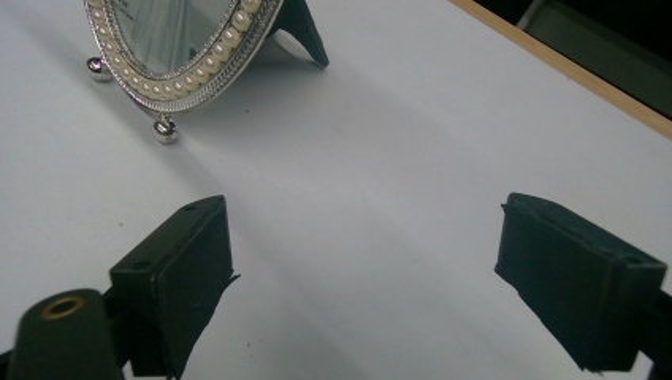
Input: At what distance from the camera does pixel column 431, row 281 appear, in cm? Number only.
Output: 16.7
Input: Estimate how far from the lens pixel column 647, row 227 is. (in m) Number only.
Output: 0.240
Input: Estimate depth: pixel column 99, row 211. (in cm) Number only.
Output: 14.2
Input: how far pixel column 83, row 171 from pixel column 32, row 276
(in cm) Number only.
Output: 4.8
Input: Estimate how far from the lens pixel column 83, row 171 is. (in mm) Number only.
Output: 150
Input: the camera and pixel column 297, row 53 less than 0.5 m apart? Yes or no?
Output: yes
